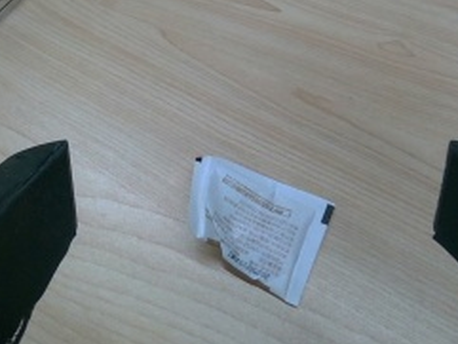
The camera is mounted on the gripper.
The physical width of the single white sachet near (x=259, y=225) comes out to 6cm.
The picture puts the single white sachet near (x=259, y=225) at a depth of 18cm.
